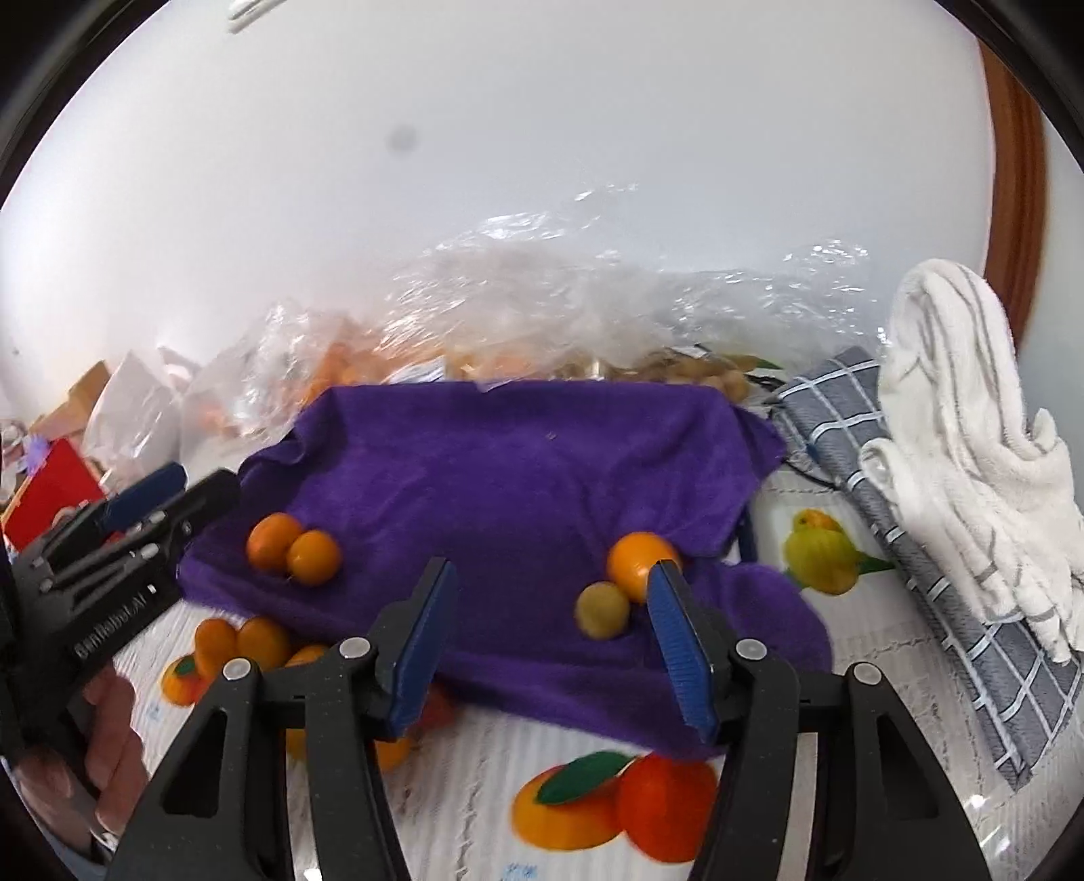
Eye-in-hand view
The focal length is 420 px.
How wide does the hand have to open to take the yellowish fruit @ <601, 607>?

2.5 cm

